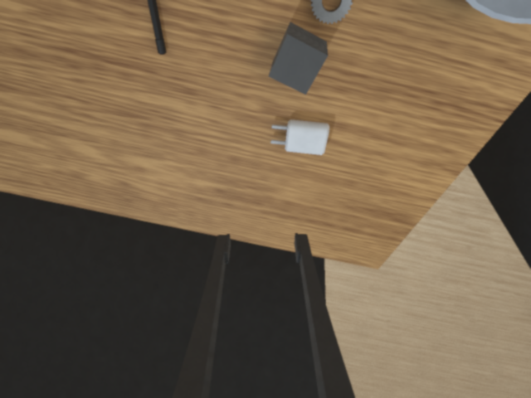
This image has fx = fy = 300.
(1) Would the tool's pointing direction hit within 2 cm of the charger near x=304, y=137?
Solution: nope
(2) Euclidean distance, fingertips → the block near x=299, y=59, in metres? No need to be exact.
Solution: 0.16
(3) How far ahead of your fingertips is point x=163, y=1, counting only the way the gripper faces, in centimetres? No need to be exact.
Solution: 19
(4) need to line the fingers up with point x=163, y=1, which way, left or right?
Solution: left
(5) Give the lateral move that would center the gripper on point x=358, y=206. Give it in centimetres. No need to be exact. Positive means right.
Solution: 13
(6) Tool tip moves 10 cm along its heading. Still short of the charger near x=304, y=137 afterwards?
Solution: yep
